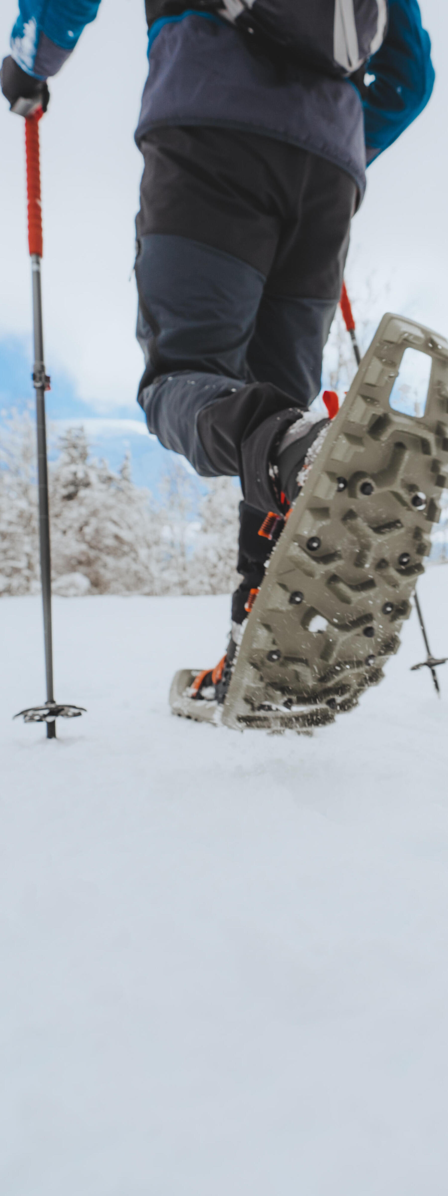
Work out whether the grey hiking pants at (236, 292) or the pole shaft at (39, 380) is the more distant one.

The pole shaft.

how long the pole shaft at (39, 380) is in feet?

3.9 ft.

